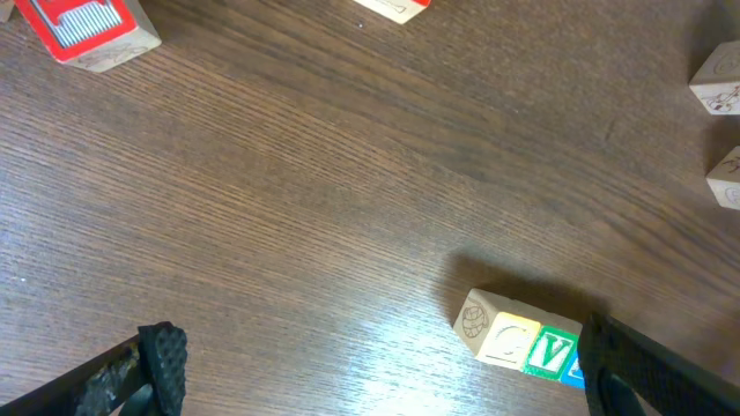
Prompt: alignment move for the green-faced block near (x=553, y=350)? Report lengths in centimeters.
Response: Needs 10.4 cm right and 9.2 cm down to point at the green-faced block near (x=553, y=350).

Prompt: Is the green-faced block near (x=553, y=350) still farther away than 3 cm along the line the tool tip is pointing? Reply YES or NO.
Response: YES

